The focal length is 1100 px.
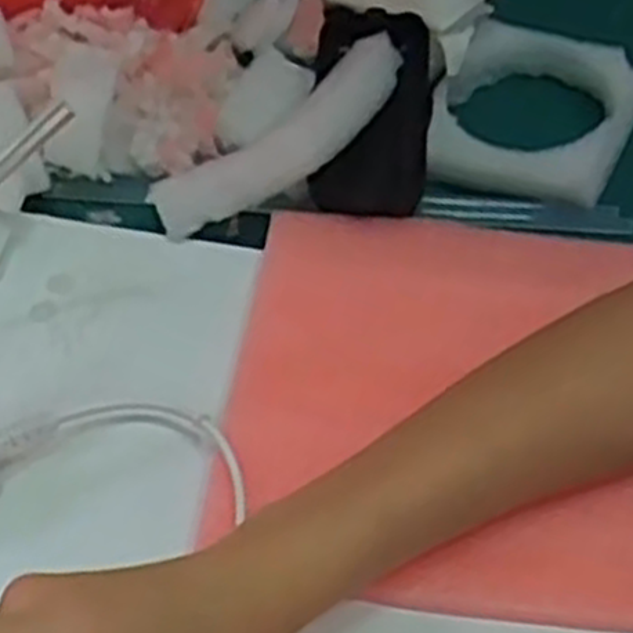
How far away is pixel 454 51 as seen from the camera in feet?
1.735

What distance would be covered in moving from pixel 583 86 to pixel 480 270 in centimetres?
14.7

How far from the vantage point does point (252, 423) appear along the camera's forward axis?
414 millimetres

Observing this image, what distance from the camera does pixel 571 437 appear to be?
0.366 meters

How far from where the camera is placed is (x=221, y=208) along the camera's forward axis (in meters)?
0.474

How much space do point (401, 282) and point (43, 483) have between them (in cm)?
16.1

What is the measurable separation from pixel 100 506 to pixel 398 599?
11.8cm

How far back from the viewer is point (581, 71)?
1.786 ft

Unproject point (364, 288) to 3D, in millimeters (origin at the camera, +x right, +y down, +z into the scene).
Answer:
(20, -12, 457)

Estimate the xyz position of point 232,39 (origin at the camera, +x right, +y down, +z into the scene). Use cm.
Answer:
(-4.1, -13.8, 56.3)

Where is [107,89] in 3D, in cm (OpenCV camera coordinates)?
(-9.1, -9.9, 49.5)

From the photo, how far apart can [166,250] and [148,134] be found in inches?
2.28

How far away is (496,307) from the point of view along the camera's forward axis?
449 millimetres

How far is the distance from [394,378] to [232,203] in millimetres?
109

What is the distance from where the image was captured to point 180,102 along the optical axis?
50.7cm

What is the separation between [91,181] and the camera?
502 mm

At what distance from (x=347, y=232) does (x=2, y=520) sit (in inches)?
7.17

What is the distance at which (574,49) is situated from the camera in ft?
1.773
